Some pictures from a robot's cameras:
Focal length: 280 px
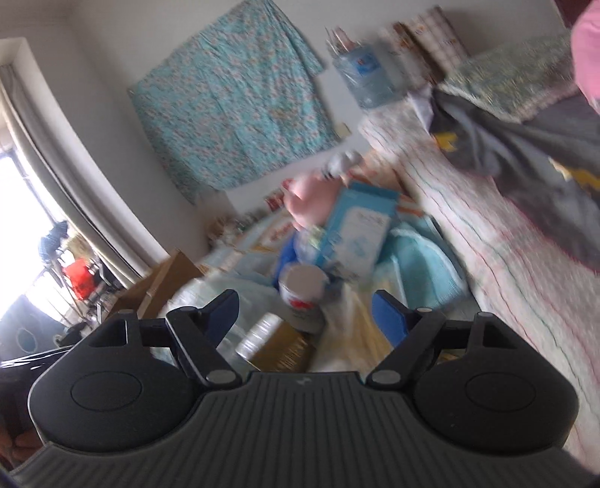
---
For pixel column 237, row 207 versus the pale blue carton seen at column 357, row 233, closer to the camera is the pale blue carton seen at column 357, row 233.
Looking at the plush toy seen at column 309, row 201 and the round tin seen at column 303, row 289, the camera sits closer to the round tin.
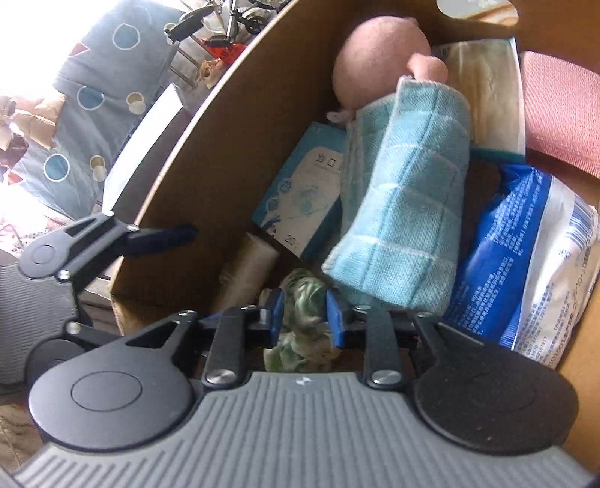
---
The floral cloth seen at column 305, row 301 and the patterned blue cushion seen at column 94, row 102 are 2164 mm apart.
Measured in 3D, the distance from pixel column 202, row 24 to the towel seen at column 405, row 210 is 1879 mm.
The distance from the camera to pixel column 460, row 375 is 53 mm.
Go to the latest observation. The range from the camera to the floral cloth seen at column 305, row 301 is 128 mm.
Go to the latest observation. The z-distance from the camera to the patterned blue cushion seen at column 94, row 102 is 1405 mm.
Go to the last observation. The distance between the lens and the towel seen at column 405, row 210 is 122 mm.
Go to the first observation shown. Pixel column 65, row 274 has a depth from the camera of 1784 mm.
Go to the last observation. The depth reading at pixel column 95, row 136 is 1517 mm.
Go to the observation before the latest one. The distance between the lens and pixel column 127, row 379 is 49 mm.
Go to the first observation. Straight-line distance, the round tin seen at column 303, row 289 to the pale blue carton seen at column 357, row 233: 94 mm.
